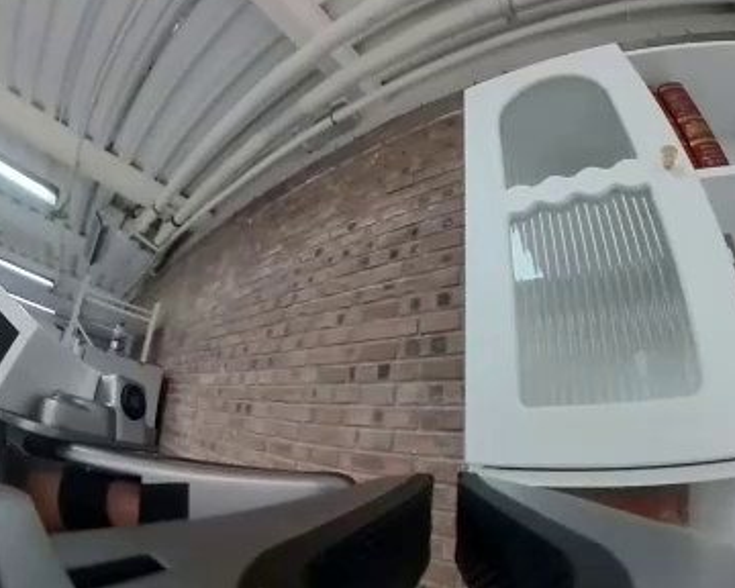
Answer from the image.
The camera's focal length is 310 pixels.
I wonder if the spot at pixel (713, 384) is further away from the camera than the spot at pixel (682, 331). True or false?
=> False
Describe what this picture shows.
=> A tilted view past a gripper's dark jaws shows a white cabinet with an open door and red books on a shelf, a wall behind it, and pipes and lights along a corrugated ceiling.
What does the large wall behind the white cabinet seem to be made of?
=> Brick
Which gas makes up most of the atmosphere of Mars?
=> Carbon dioxide
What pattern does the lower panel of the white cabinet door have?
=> Vertical ridges or stripes
Depth check: which is nearer the camera, the red book located at (691, 125) or the spot at pixel (684, 437)?
=> The spot at pixel (684, 437)
